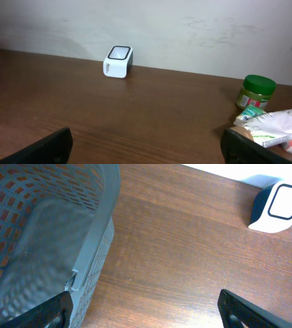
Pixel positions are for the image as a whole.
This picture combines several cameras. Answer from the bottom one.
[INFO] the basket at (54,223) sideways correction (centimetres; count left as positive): +25.9
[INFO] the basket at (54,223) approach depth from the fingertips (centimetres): 32.9
